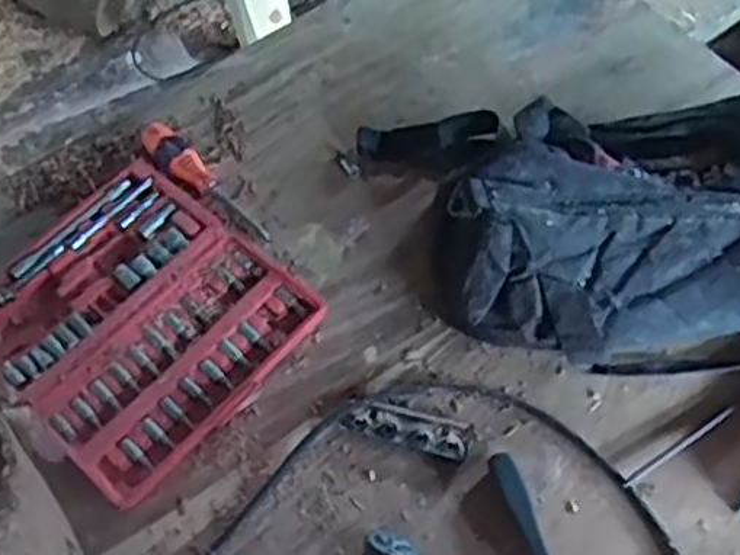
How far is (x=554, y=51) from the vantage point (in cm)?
94.5

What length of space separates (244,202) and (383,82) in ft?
0.66

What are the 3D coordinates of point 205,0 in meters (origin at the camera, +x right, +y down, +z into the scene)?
(-0.388, -0.654, 2.114)

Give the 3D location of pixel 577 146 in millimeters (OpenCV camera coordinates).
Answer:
(189, -119, 809)

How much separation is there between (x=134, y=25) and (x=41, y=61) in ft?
0.74

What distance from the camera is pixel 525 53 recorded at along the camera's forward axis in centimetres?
94.7

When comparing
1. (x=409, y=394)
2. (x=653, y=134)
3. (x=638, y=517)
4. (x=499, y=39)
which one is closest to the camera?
(x=638, y=517)

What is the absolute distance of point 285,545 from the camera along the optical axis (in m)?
0.69

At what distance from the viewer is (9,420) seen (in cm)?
62.1

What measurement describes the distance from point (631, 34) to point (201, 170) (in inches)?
18.47

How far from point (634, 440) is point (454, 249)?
0.22 metres

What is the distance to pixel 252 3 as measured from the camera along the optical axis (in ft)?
5.82

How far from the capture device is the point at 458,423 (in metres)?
0.73

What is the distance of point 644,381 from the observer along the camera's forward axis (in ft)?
2.42

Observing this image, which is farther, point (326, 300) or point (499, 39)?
point (499, 39)

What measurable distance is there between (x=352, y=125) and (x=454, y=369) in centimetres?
29.0

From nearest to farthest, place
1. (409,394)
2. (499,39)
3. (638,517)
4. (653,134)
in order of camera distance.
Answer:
(638,517) → (409,394) → (653,134) → (499,39)

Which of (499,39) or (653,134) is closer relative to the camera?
(653,134)

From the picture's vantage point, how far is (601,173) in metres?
0.78

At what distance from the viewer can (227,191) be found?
86.7 centimetres

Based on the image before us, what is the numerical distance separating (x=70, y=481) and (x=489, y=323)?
362mm

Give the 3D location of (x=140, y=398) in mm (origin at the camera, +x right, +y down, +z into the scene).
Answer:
(-192, 102, 750)

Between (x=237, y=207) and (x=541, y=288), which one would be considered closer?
(x=541, y=288)
